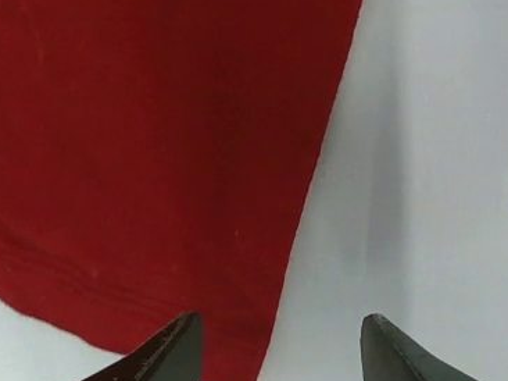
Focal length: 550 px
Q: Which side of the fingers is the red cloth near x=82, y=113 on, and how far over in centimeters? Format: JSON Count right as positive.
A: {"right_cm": -6.0}
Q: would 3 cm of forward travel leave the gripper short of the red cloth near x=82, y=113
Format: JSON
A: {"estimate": true}
